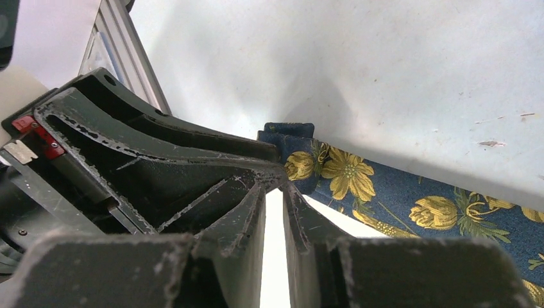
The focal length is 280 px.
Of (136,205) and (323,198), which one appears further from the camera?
(323,198)

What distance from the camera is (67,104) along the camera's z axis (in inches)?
4.37

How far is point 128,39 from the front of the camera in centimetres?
38.3

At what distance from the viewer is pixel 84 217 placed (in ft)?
0.400

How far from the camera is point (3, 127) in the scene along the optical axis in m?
0.108

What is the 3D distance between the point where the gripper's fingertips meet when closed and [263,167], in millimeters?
14

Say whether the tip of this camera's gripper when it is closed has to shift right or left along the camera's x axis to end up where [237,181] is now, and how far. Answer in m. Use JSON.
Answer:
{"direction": "left", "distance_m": 0.020}

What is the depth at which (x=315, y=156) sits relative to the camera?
18.6cm

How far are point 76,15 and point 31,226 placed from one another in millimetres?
437

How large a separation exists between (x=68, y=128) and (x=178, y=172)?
50 mm

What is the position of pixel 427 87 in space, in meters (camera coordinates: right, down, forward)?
(0.091, -0.040, 0.163)

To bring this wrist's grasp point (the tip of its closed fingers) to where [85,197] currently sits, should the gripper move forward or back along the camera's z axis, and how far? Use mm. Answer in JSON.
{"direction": "back", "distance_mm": 25}

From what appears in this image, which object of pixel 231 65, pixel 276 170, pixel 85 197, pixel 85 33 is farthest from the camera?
pixel 85 33

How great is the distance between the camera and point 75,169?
11.8 centimetres

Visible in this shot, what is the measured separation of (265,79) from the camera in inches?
9.44

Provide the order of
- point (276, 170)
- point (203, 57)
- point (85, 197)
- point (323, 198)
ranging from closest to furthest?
point (85, 197) < point (276, 170) < point (323, 198) < point (203, 57)

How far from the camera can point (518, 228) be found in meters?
0.135

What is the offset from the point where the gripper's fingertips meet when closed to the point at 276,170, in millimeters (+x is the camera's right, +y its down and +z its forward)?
(2, -9, 11)

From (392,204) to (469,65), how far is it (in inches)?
3.50

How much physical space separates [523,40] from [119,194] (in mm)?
209

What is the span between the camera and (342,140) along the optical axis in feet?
0.663

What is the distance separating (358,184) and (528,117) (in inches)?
3.73

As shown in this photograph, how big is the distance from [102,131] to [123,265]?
0.103 meters

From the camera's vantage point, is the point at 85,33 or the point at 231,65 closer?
the point at 231,65

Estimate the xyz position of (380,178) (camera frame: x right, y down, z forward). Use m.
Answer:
(0.067, 0.015, 0.175)

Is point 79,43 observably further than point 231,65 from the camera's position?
Yes

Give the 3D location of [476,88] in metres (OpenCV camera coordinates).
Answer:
(0.110, -0.036, 0.149)
